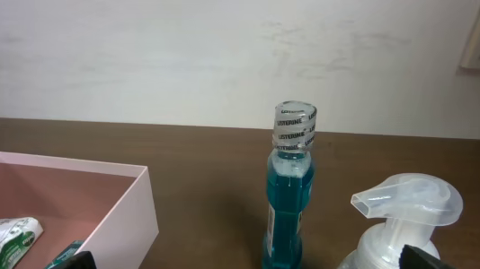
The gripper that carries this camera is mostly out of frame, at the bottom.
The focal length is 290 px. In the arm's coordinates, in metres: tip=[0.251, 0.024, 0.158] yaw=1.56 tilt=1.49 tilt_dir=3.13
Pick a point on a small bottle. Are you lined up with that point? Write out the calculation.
Small bottle: at (415, 200)
Where the gripper would land if lowered vertically: below the picture
Offset right in the picture ≈ 0.086 m
Offset up in the picture ≈ 0.046 m
Picture right, in the arm's axes = (cos(yaw), sin(yaw)) = (cos(1.56), sin(1.56)) = (0.011, 1.000)
Picture up, in the arm's axes = (-sin(yaw), cos(yaw)) = (-1.000, 0.011)
Move = offset right × picture right + offset up × picture up = 0.086 × (0.011, 1.000) + 0.046 × (-1.000, 0.011) = (-0.045, 0.087) m
Target = tip + move = (0.251, 0.024) + (-0.045, 0.087) = (0.206, 0.111) m
Length of the move = √((-0.045)² + 0.087²) = 0.098 m
Lined up (within 0.02 m)? 0.098 ≥ 0.02, so no
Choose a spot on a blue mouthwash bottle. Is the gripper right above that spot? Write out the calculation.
Blue mouthwash bottle: at (289, 162)
Where the gripper would land if lowered vertically: below the picture
Offset right in the picture ≈ 0.039 m
Offset up in the picture ≈ 0.122 m
Picture right, in the arm's axes = (cos(yaw), sin(yaw)) = (cos(1.56), sin(1.56)) = (0.011, 1.000)
Picture up, in the arm's axes = (-sin(yaw), cos(yaw)) = (-1.000, 0.011)
Move = offset right × picture right + offset up × picture up = 0.039 × (0.011, 1.000) + 0.122 × (-1.000, 0.011) = (-0.122, 0.040) m
Target = tip + move = (0.251, 0.024) + (-0.122, 0.040) = (0.129, 0.064) m
Length of the move = √((-0.122)² + 0.040²) = 0.128 m
Lined up (within 0.02 m)? 0.128 ≥ 0.02, so no
